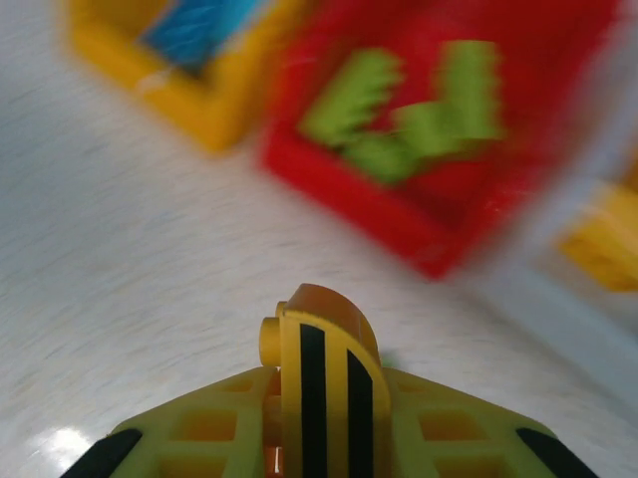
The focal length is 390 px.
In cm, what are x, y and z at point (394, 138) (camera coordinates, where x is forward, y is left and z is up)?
(23.0, -4.4, 6.2)

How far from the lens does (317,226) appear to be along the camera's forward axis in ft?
0.78

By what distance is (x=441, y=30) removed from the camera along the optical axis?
0.26 meters

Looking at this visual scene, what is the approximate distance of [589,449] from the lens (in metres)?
0.21

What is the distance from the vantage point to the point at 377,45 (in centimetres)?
24.7

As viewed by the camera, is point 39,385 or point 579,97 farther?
point 39,385

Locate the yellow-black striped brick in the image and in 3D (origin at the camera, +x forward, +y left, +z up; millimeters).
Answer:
[320, 362], at (69, 0, -21)

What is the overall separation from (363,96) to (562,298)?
14.7 cm

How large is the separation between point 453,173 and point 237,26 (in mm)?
157

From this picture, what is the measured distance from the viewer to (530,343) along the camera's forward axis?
0.23 metres

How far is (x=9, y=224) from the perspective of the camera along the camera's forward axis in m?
0.23

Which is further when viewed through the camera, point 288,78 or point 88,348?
point 88,348

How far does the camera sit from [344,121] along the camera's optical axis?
0.708 ft

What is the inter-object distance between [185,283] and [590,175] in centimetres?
21.0

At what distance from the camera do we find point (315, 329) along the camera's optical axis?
7.1 cm

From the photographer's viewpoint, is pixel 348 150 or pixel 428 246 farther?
pixel 348 150

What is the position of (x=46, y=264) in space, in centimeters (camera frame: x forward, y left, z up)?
(22.9, 16.3, -1.3)

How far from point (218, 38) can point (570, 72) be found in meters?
0.19
